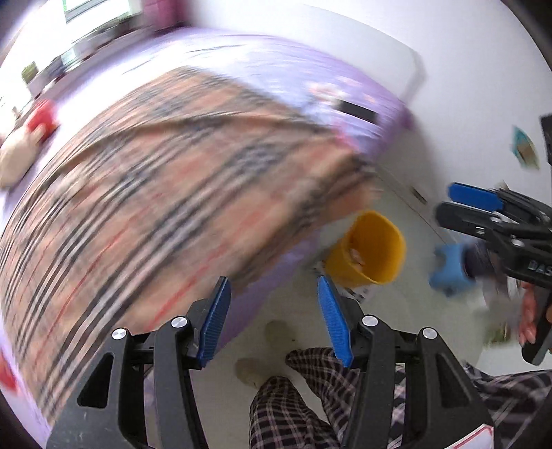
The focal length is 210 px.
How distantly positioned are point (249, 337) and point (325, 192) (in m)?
0.771

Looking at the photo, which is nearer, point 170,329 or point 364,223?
point 170,329

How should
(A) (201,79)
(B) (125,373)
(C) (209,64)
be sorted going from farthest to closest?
(C) (209,64)
(A) (201,79)
(B) (125,373)

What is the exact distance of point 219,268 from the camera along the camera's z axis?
0.154 meters

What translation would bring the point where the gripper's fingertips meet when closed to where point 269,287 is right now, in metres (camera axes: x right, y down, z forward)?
(-0.011, 0.097, 0.323)

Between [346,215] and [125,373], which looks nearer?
[125,373]

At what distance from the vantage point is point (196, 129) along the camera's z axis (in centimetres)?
21.1

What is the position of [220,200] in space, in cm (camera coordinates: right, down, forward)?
(-4.7, -2.3, 17.7)

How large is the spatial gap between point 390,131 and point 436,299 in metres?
0.973

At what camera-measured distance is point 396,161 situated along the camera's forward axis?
102.5cm

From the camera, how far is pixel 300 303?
0.861 meters

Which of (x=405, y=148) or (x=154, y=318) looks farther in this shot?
(x=405, y=148)

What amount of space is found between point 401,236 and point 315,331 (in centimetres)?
52.3

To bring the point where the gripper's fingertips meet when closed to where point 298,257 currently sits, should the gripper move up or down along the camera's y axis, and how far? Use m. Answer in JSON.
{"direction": "down", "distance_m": 0.034}

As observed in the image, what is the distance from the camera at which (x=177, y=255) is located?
0.508ft

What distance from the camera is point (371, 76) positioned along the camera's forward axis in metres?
0.766

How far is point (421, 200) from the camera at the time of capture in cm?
106.5

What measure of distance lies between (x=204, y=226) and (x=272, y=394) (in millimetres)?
584

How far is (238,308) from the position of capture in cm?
40.7

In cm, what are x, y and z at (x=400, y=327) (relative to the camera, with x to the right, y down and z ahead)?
(63.4, 50.7, 84.7)

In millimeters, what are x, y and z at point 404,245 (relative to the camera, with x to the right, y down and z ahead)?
(423, 58, 601)

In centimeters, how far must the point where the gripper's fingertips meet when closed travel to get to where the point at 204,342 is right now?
6.7

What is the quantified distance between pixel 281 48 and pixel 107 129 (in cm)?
103.8

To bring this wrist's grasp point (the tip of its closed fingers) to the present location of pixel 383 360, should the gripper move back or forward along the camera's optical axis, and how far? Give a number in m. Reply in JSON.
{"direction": "back", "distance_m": 0.077}

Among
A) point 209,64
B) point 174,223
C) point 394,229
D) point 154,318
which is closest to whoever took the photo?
point 154,318

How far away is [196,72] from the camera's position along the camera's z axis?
282 mm

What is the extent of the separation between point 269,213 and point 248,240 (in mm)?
28
